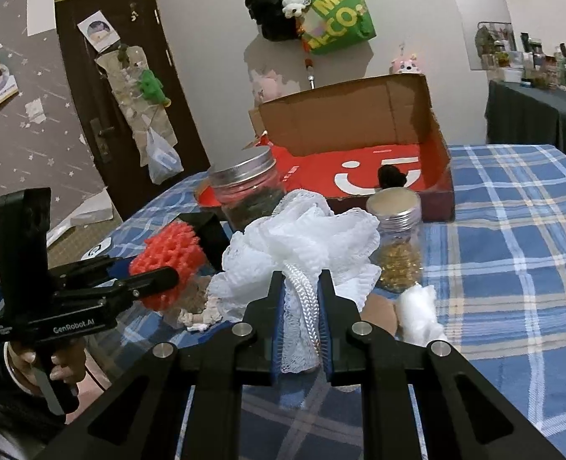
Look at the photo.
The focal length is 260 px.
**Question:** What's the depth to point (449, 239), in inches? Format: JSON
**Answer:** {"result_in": 8.5}

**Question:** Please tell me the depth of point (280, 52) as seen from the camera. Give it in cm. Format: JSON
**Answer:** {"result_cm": 115.5}

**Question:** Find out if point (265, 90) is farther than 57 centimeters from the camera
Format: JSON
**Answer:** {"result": true}

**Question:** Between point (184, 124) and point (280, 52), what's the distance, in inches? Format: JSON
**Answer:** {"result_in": 32.7}

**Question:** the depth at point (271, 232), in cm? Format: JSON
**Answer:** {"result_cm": 13.2}

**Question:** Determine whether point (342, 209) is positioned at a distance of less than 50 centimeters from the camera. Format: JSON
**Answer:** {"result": true}

